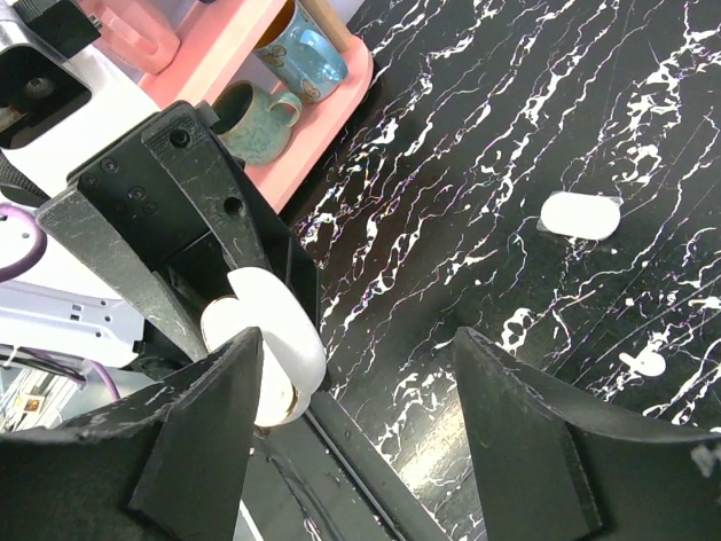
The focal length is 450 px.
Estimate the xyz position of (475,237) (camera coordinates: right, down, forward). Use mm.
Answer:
(122, -35, 477)

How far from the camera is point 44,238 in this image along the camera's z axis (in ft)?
0.971

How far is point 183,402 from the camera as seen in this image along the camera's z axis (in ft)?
0.277

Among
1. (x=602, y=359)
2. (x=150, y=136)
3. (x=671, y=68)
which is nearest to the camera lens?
(x=150, y=136)

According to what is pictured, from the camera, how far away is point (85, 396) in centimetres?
75.8

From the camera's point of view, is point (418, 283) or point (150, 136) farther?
point (418, 283)

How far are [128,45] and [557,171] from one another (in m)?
0.490

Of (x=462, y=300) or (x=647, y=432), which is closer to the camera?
(x=647, y=432)

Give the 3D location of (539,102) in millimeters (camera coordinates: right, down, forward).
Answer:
(198, -186, 495)

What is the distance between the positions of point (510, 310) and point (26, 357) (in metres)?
0.755

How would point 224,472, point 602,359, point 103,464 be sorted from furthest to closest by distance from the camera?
point 602,359 > point 224,472 > point 103,464

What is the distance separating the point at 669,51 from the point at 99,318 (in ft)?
2.045

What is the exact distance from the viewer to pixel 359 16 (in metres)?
0.731

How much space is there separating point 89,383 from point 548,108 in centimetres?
81.4

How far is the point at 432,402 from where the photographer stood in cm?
43.8

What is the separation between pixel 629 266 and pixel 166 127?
381 mm

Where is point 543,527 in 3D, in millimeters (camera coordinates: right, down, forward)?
(31, 44, 75)

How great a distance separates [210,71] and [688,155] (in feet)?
1.608

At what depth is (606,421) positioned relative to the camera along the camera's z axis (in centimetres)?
7.0

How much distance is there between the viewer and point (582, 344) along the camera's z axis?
0.385 m

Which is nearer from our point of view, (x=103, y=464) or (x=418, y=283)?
(x=103, y=464)

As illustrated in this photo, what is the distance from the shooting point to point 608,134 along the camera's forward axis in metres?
0.440

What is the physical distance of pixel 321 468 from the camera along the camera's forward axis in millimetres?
475
